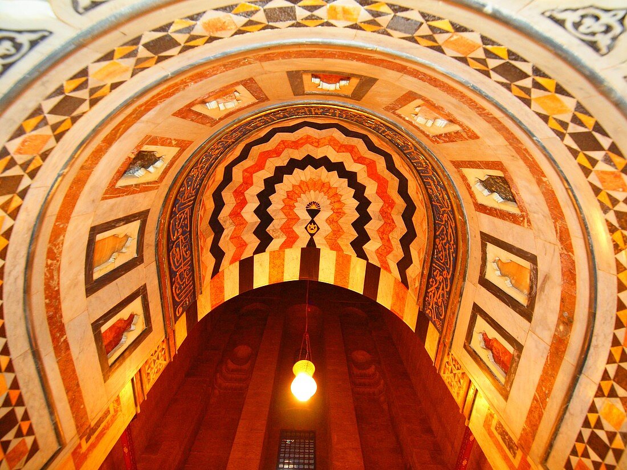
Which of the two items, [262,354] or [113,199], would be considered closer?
[113,199]

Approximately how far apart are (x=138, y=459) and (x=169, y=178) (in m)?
4.79

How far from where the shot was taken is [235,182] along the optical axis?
4625 millimetres

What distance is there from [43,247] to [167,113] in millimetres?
1093

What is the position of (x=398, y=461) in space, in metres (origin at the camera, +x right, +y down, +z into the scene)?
(1.43, 3.83, 6.57)

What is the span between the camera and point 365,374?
27.1ft

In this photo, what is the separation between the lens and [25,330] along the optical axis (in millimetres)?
2328

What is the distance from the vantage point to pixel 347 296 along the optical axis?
35.8ft

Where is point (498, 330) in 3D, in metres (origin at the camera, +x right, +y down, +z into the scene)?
(1.55, 0.80, 3.27)

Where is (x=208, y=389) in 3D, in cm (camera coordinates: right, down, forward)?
(-213, 315, 793)

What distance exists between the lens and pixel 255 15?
176 centimetres

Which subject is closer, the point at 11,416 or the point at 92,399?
the point at 11,416

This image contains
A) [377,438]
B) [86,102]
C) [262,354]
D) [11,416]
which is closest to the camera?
[86,102]

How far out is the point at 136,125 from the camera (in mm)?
2369

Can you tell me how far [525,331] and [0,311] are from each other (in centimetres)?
341

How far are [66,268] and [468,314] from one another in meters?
3.34

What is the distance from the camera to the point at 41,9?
139 cm

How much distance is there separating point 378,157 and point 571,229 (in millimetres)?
2431

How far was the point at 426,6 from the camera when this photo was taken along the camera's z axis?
1630 millimetres

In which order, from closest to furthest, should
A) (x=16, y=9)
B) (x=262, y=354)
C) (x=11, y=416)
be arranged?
(x=16, y=9)
(x=11, y=416)
(x=262, y=354)

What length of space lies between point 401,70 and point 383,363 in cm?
762

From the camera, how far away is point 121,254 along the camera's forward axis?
10.7 feet

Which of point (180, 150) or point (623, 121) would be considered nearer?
point (623, 121)
